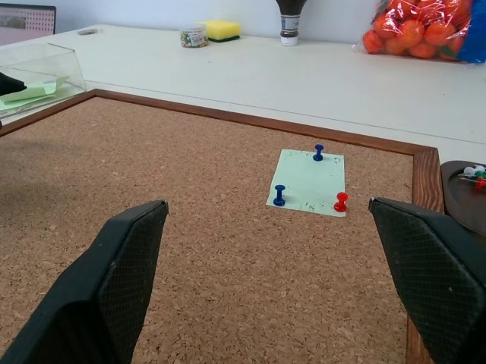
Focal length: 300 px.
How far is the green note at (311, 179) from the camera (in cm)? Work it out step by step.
Actual span ≈ 5.1 cm
Opposite edges: (275, 173), (344, 185)
Span in the image = √((344 − 275)² + (185 − 173)²) = 70 px
Depth = focal length × actual span ÷ span in the image = 300 × 5.1 ÷ 70 = 21.9 cm
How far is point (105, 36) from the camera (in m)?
0.74
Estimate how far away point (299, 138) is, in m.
0.27
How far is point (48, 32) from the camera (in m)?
0.88
